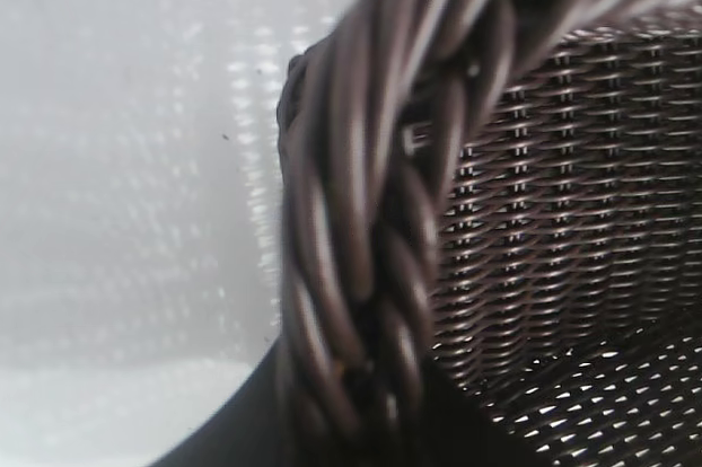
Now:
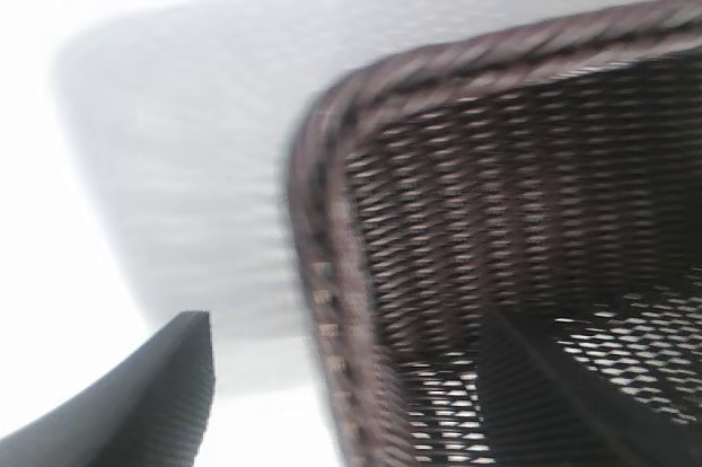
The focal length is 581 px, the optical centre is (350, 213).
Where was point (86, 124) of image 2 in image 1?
out of view
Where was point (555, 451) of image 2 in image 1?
on the gripper
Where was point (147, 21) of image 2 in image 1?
out of view
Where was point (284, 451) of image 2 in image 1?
out of view
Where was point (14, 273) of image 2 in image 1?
out of view
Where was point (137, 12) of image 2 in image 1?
out of view
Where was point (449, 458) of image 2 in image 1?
out of view
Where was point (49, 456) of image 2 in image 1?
on the gripper
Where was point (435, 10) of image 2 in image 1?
out of view
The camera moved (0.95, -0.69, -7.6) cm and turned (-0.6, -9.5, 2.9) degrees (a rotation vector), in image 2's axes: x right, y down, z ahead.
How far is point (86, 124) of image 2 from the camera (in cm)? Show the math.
Same point in image 1: out of view, so can't triangulate
Estimated depth ≈ 24.4 cm
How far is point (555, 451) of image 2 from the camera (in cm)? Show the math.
Same point in image 1: it moves with the camera, so can't triangulate
Estimated depth ≈ 8.9 cm
